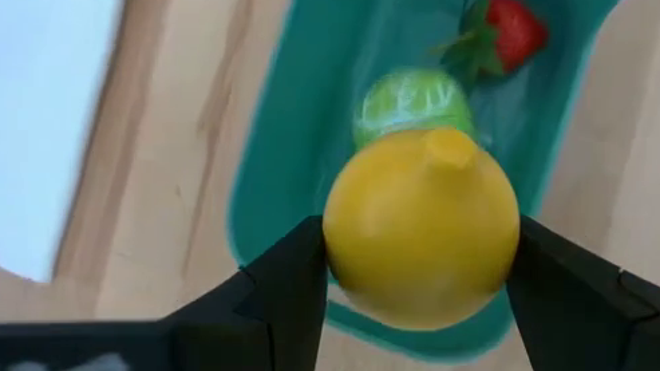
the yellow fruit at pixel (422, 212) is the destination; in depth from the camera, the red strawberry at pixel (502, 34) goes closer
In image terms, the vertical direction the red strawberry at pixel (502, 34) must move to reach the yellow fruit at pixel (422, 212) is down.
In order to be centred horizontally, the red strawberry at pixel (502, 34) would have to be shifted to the left.
